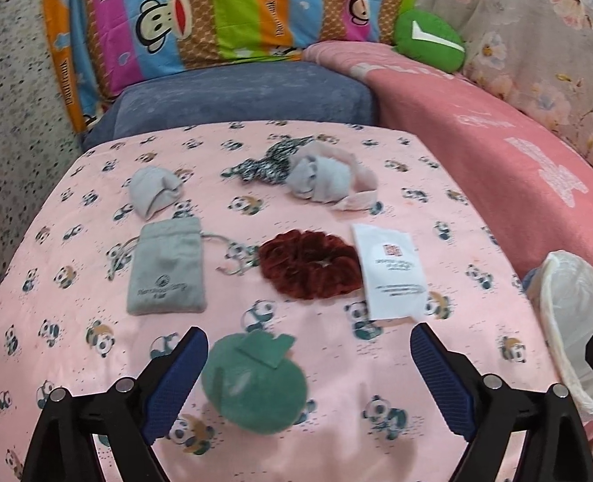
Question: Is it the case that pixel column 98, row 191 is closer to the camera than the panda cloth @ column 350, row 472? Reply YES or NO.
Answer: NO

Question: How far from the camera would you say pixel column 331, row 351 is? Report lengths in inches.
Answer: It's roughly 7.6 inches from the lens.

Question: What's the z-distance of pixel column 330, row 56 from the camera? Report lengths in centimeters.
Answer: I'd say 81.1 centimeters.

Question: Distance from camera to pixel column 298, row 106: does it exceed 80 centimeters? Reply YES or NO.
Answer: NO

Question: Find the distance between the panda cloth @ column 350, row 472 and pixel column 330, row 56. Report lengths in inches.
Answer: They're about 42.0 inches apart.

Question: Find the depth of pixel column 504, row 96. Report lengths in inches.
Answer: 31.7 inches or so.

